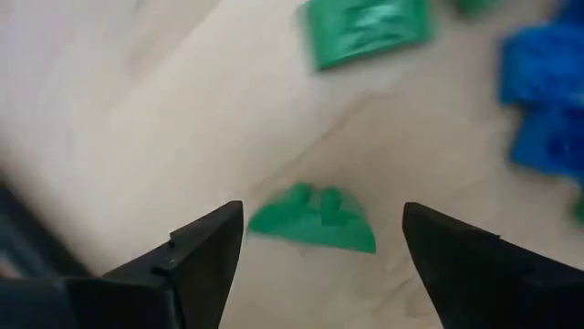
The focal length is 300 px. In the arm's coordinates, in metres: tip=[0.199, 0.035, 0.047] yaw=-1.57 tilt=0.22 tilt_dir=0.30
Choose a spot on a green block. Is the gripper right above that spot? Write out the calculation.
Green block: pixel (315, 219)
Spot straight below the gripper: (319, 184)
Offset right in the picture ≈ -0.002 m
Offset up in the picture ≈ -0.013 m
Picture right, in the arm's axes = (cos(yaw), sin(yaw)) = (cos(-1.57), sin(-1.57)) = (0.001, -1.000)
Picture up, in the arm's axes = (-sin(yaw), cos(yaw)) = (1.000, 0.001)
Move = offset right · picture right + offset up · picture up = -0.002 · (0.001, -1.000) + (-0.013) · (1.000, 0.001) = (-0.013, 0.002) m
New position = tip + move = (0.199, 0.035) + (-0.013, 0.002) = (0.186, 0.037) m
Distance to move = √((-0.013)² + 0.002²) = 0.013 m
Lined up (within 0.02 m)? 0.013 < 0.02, so yes
